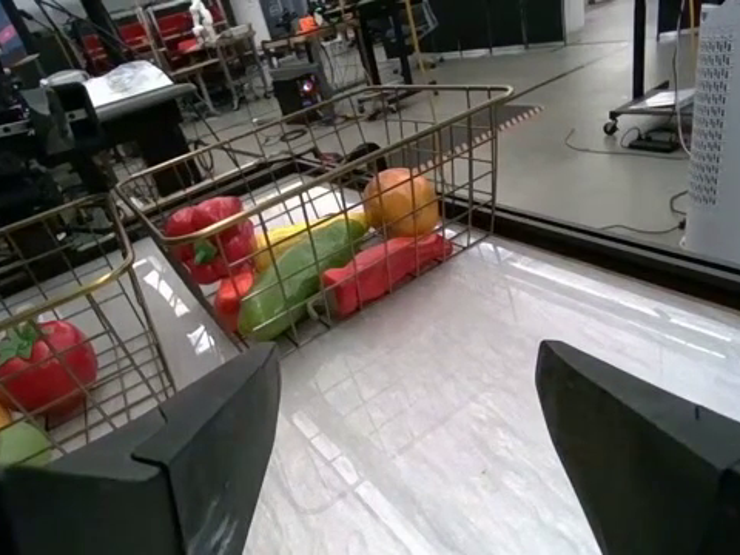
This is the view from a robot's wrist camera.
The point at (121,130) has a depth from the camera of 115 cm.
Between the point at (39,191) and the point at (625,148), the greater distance from the camera belongs to the point at (625,148).
Of the point at (111,93) and the point at (524,188), the more distant from the viewpoint is the point at (524,188).
